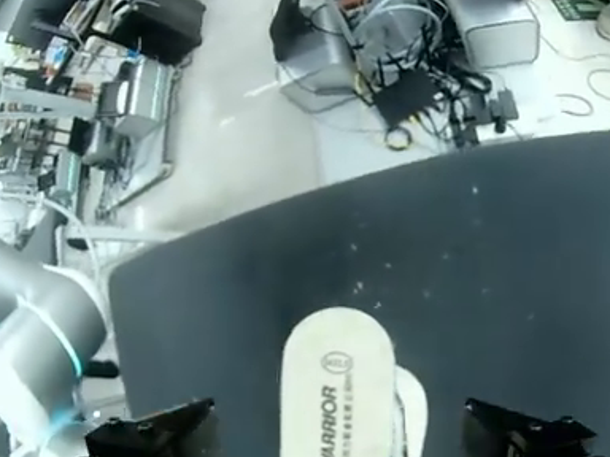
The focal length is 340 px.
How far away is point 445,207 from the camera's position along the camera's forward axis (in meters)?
0.27

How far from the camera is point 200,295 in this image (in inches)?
17.12

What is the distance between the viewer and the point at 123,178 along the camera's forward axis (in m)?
1.96

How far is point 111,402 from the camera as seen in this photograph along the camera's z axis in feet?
3.40

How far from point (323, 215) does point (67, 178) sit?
3.14 meters

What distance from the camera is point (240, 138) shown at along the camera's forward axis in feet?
4.89

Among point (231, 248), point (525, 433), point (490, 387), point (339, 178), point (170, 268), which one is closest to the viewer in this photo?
point (525, 433)

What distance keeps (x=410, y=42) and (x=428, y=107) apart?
0.765 feet

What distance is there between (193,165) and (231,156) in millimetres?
289

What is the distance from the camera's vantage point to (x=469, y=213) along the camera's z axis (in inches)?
10.32

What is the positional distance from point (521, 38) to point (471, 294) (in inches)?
33.79

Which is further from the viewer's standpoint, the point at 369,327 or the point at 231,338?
the point at 231,338

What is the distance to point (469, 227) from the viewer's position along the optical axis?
261mm

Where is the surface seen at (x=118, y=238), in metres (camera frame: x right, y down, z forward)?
(-0.793, 0.011, 1.274)

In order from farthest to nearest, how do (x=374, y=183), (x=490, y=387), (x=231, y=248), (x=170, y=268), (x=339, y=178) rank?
(x=339, y=178)
(x=170, y=268)
(x=231, y=248)
(x=374, y=183)
(x=490, y=387)

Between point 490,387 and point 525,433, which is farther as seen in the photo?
point 490,387

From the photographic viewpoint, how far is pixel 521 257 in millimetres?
233

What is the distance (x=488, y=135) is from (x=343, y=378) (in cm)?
87.3

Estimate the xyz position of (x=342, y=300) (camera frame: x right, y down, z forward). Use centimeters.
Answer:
(3.6, 7.0, 31.8)

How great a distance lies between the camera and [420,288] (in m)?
0.28

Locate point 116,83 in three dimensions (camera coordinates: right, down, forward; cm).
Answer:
(-108.1, -88.0, 158.8)

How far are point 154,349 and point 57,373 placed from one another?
0.28 m

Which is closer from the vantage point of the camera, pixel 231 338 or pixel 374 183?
pixel 374 183
